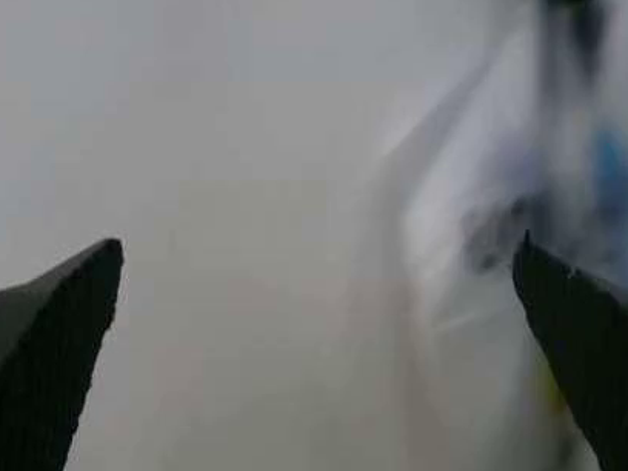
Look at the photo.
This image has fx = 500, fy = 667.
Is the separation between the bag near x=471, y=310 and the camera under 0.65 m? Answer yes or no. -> Yes.
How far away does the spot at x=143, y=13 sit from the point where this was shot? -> 0.328 m.
